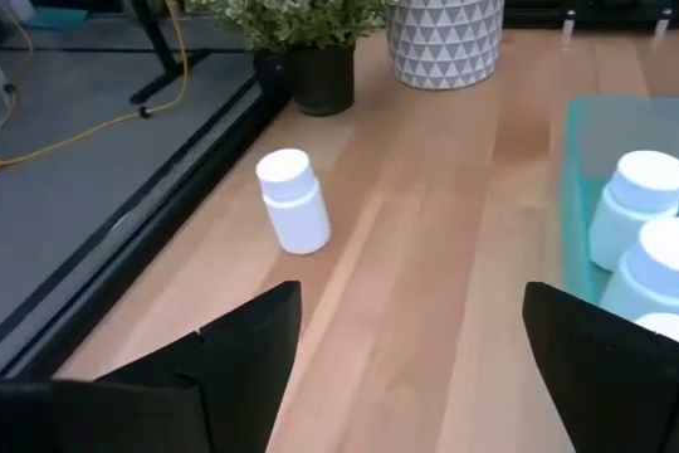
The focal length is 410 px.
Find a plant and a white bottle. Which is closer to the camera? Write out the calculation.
Plant: at (281, 25), depth ≈ 32.8 cm
White bottle: at (644, 189), depth ≈ 22.4 cm
Depths: 22.4 < 32.8
Answer: white bottle
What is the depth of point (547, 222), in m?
0.306
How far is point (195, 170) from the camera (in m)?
0.370
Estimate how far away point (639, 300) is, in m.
0.200
